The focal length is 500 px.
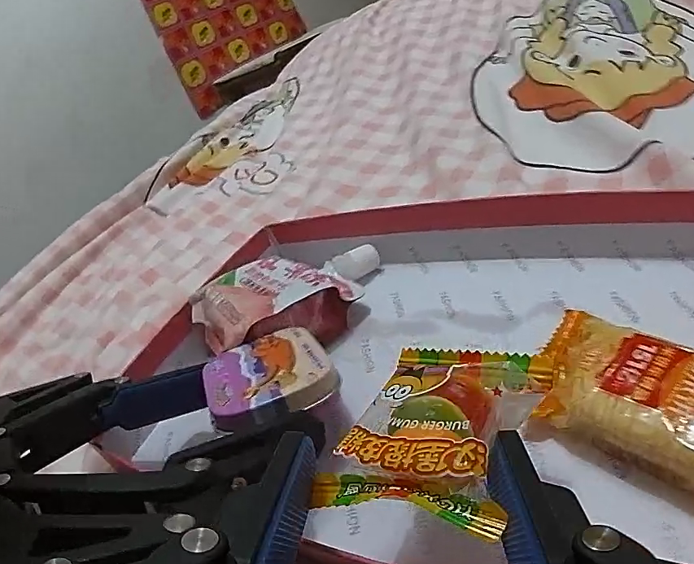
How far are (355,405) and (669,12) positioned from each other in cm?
49.4

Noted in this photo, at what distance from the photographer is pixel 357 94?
52.6 centimetres

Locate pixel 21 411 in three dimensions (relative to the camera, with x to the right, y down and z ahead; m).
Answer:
(-0.134, 0.049, 0.167)

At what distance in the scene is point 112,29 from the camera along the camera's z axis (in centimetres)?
159.4

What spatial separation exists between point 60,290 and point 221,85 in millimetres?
1718

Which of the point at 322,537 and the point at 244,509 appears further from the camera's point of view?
the point at 322,537

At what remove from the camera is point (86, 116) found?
1565 millimetres

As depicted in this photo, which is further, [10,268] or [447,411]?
[10,268]

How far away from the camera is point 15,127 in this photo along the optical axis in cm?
135.8

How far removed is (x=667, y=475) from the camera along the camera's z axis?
0.373ft

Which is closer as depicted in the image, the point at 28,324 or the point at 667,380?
the point at 667,380

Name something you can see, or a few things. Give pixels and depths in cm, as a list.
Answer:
- cracker pack (680, 413): 11.1 cm
- gum packet (428, 437): 11.3 cm
- purple tin (273, 380): 16.8 cm

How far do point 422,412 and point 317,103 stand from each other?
575mm

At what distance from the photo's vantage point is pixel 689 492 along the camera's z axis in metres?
0.11

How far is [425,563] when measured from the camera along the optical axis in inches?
5.06

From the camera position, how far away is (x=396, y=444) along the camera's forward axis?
0.11 metres

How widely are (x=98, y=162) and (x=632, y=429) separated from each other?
1.86 metres

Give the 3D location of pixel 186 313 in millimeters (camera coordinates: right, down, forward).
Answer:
(-87, 16, 262)
